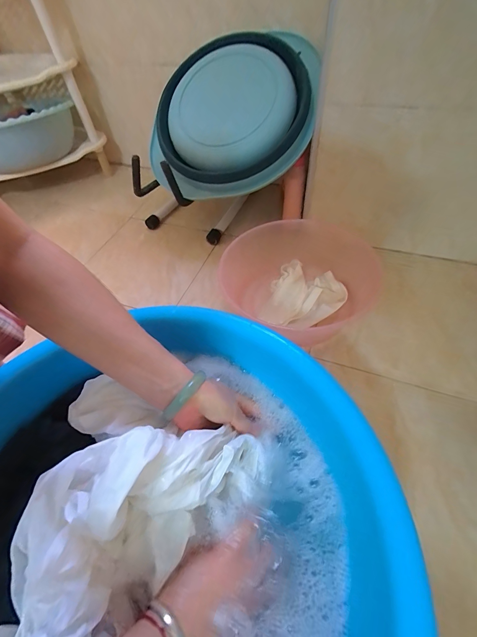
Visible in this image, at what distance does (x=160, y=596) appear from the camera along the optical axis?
0.902 ft

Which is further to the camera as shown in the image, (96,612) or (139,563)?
(139,563)

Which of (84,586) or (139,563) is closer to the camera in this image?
(84,586)

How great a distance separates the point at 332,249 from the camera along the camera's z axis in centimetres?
63.7

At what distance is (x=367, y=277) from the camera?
63.4 cm

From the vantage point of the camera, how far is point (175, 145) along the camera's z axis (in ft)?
2.155

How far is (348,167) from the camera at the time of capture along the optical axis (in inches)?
22.82

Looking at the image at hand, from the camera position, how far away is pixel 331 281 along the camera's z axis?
0.611 meters

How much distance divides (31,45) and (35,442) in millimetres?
1135

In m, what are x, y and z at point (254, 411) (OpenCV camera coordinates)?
(0.022, 0.124, 0.388)

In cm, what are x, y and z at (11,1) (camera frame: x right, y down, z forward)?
(-63.2, -88.1, 80.9)

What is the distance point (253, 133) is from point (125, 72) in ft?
1.638

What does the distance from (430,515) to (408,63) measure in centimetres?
58.1

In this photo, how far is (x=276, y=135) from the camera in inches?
24.21

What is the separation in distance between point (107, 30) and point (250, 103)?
49.1 centimetres

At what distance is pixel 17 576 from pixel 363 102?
2.602 feet

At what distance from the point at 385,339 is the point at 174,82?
2.354 feet

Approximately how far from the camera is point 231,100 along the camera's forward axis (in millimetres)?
705

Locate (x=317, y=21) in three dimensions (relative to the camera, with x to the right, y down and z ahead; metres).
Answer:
(0.139, -0.520, 0.509)

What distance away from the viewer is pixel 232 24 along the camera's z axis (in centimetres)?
67.5

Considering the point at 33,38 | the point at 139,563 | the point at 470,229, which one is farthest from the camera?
the point at 33,38

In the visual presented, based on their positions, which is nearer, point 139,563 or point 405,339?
point 139,563

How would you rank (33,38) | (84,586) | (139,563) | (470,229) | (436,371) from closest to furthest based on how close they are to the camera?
(84,586) < (139,563) < (436,371) < (470,229) < (33,38)
